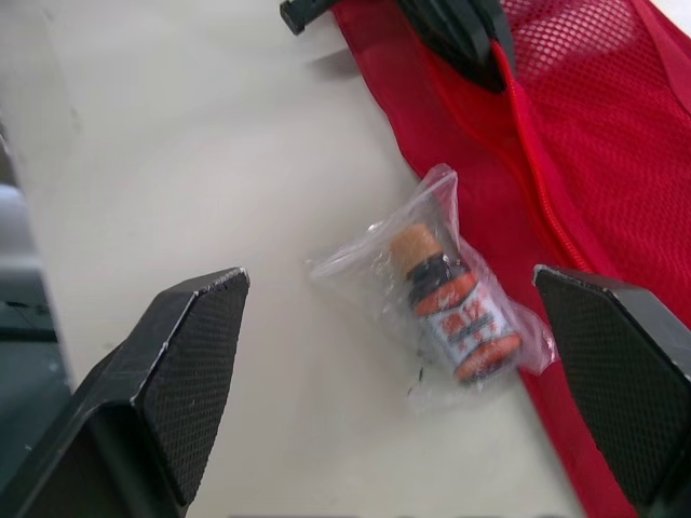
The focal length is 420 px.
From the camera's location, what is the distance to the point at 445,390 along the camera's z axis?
0.495 ft

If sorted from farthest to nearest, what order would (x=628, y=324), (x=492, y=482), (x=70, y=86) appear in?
(x=70, y=86)
(x=492, y=482)
(x=628, y=324)

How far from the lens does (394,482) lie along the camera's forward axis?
137 mm

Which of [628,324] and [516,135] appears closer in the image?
[628,324]

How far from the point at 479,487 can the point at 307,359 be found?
0.237 ft

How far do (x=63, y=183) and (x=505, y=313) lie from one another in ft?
0.580

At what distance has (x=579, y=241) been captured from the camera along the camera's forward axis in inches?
6.18

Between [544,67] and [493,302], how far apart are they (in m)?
0.121

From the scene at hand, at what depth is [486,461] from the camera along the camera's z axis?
143 mm

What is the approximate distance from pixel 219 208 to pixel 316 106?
6.8cm

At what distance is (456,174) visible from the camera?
0.173 m

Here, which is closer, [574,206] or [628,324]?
[628,324]

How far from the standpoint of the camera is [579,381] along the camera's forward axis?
0.083m

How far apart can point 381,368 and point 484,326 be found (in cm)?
3.9

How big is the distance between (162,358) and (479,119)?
0.164 m

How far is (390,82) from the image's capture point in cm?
20.1

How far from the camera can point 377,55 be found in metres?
0.207

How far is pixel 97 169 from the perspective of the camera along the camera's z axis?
17.0cm

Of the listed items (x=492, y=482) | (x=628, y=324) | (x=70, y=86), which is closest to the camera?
(x=628, y=324)

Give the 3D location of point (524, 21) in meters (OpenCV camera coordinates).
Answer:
(0.083, -0.112, 0.194)

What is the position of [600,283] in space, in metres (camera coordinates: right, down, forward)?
(0.048, 0.004, 0.079)

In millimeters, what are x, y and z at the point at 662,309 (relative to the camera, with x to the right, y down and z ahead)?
(53, 8, 70)
